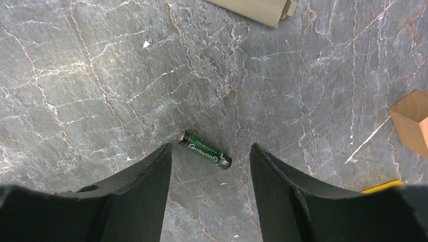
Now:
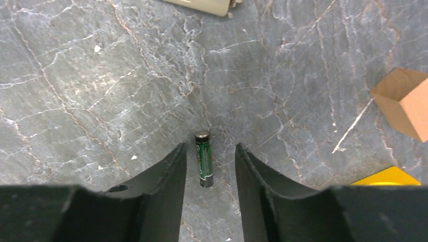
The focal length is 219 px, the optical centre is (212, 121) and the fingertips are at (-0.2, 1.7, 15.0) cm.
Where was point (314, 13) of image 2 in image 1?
[353, 31]
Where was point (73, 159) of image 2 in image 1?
[105, 148]
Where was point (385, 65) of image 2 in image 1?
[407, 86]
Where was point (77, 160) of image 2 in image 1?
[108, 149]
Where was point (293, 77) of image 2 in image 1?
[323, 89]
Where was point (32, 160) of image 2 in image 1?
[65, 146]
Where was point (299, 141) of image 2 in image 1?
[317, 150]
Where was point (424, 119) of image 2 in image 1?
out of view
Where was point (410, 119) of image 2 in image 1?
[424, 138]
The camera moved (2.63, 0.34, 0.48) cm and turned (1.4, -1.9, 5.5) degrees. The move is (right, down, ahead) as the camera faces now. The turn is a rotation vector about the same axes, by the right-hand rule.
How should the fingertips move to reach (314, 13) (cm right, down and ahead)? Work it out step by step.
Same point in image 1: (353, 31)
Lens distortion: small
Without the rotation = (353, 31) rotated by (-1.4, 1.9, -5.5) degrees = (353, 22)
Parallax in x = 353 − 314 = 39 px
Pixels from centre = 353 − 212 = 141 px
Depth = (focal length × move right − pixels from centre × move ahead) / parallax = (219 × 2.63 − 141 × 0.48) / 39 = (575.97 − 67.68) / 39 = 508.29 / 39 = 13.0 cm
Right of the camera = (x − centre x) × depth / focal length = (314 − 212) × 13.0 / 219 = 6.1 cm
Down from the camera = (y − centre y) × depth / focal length = (13 − 121) × 13.0 / 219 = -6.4 cm
Offset = (right, down, depth) − fingertips = (6.1, -6.4, 13.0) − (-0.2, 1.7, 15.0) = (6.3, -8.1, -2.0) cm
If I closed now, would that point be between the fingertips? no
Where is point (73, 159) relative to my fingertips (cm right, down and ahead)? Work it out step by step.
Same point in image 1: (105, 148)
Lens distortion: small
Without the rotation = (105, 148) rotated by (-1.4, 1.9, -5.5) degrees = (117, 163)
Parallax in x = 117 − 73 = 44 px
Pixels from centre = 117 − 212 = -95 px
Depth = (focal length × move right − pixels from centre × move ahead) / parallax = (219 × 2.63 − (-95) × 0.48) / 44 = (575.97 − (-45.6)) / 44 = 621.57 / 44 = 14.1 cm
Right of the camera ≈ -9.1 cm
Down from the camera ≈ 2.5 cm
Offset = (right, down, depth) − fingertips = (-9.1, 2.5, 14.1) − (-0.2, 1.7, 15.0) = (-8.9, 0.8, -0.9) cm
If I closed now, would that point be between the fingertips? no
